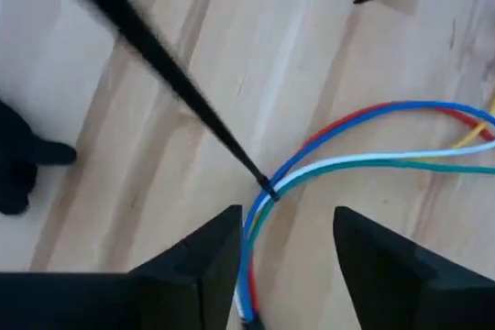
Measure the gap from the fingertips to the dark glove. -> 183 mm
